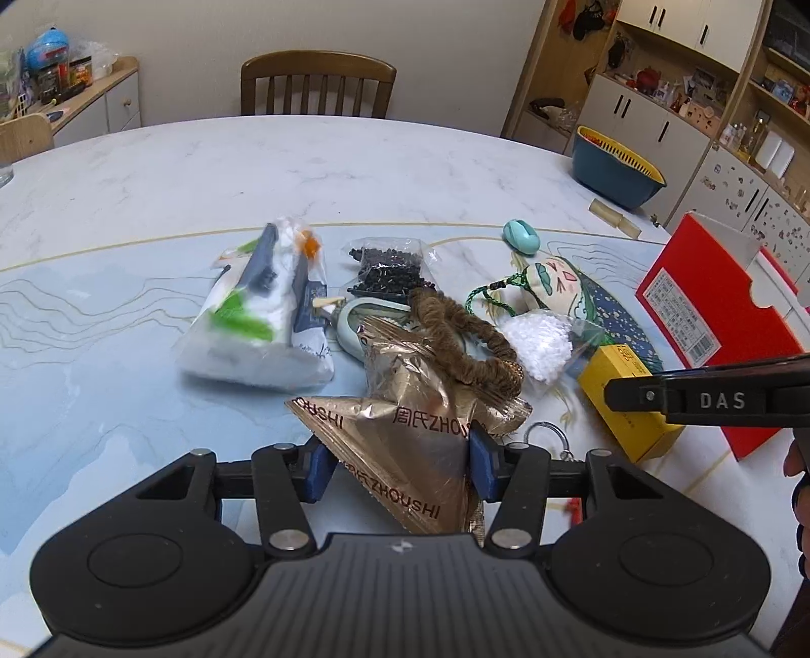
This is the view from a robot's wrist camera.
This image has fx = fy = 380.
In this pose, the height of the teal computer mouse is 22 millimetres.
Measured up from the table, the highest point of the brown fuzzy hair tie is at 63 millimetres.
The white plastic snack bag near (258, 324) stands 56 millimetres high.
